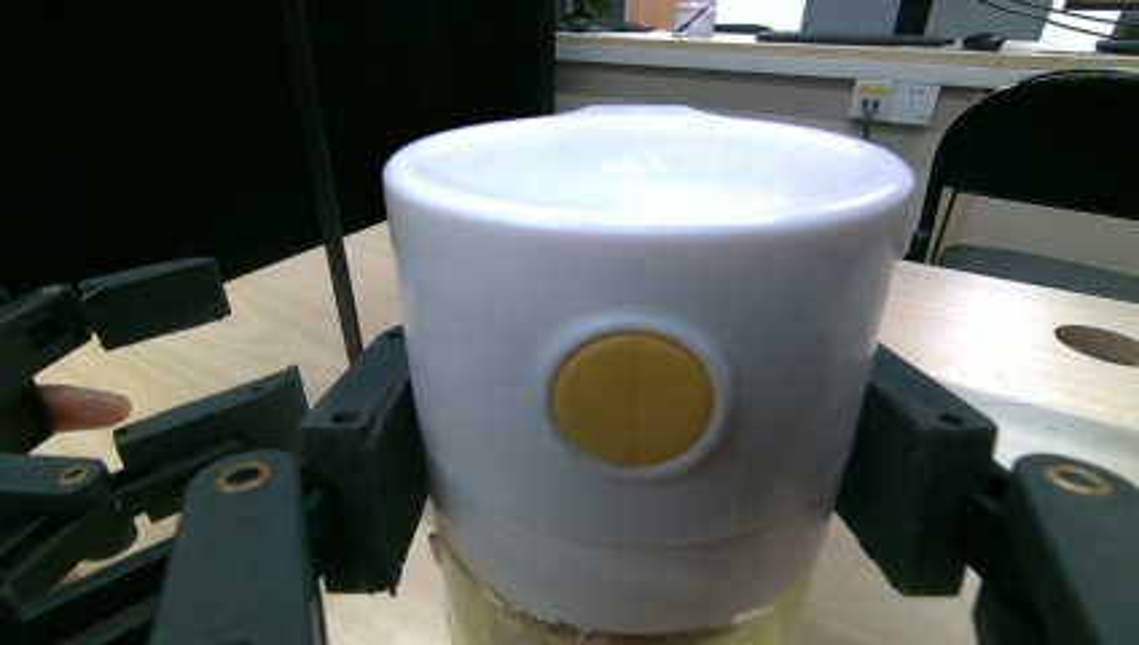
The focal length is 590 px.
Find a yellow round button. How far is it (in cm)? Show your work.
Pixel: (629, 396)
Edges: (552, 400), (713, 400)
Span in the image = 713 - 552 = 161 px
True span ≈ 1.6 cm
Depth = focal length × true span / span in the image = 590 × 1.6 / 161 = 5.9 cm
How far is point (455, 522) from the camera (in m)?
0.075
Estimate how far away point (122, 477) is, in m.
0.122
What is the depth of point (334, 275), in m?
0.291
